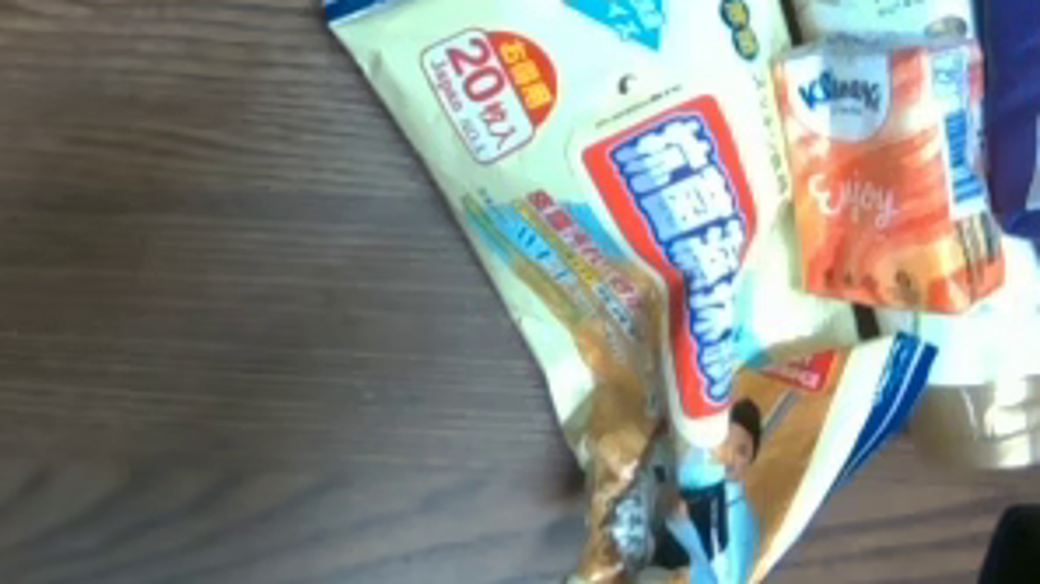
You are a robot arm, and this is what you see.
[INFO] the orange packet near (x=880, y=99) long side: 73 millimetres
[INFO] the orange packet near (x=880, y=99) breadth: 50 millimetres
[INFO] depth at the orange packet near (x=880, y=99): 307 millimetres
